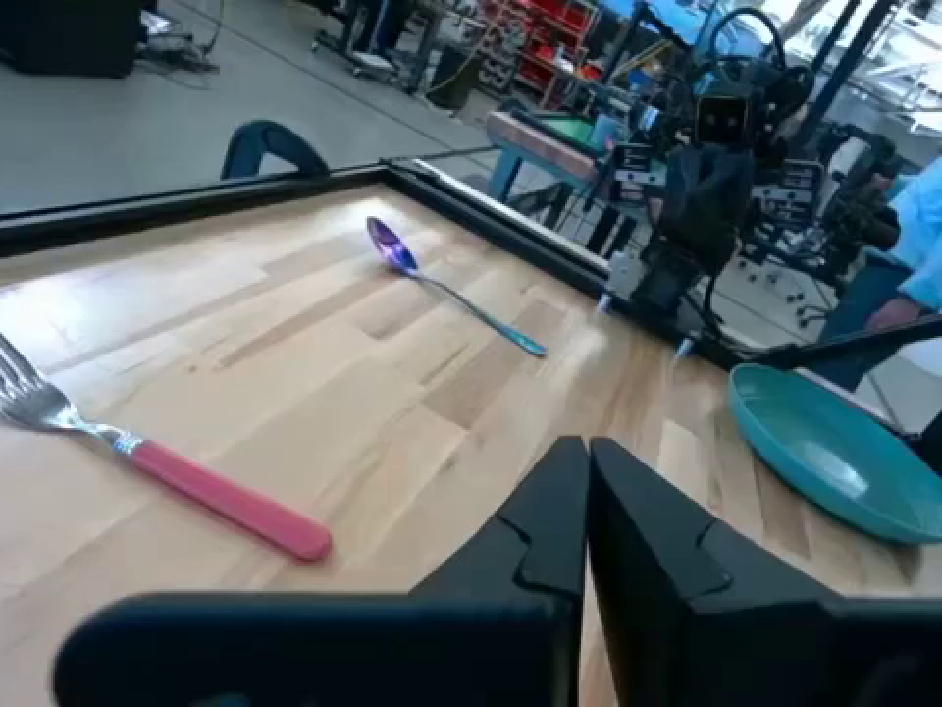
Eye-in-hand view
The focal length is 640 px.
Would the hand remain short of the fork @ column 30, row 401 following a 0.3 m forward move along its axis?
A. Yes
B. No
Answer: B
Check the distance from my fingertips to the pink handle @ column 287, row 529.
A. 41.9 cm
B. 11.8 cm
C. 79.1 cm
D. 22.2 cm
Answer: D
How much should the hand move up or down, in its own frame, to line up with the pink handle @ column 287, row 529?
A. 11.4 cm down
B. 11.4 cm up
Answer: A
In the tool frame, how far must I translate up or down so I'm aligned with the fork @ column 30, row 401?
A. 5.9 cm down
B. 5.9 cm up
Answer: A
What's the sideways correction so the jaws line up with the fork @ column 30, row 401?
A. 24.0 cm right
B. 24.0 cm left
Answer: B
